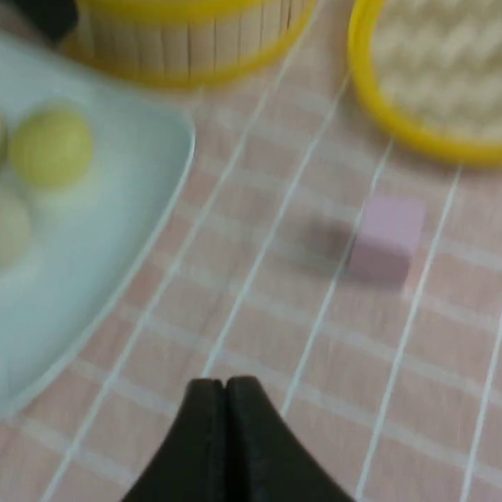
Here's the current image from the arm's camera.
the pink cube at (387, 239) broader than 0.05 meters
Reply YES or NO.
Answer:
NO
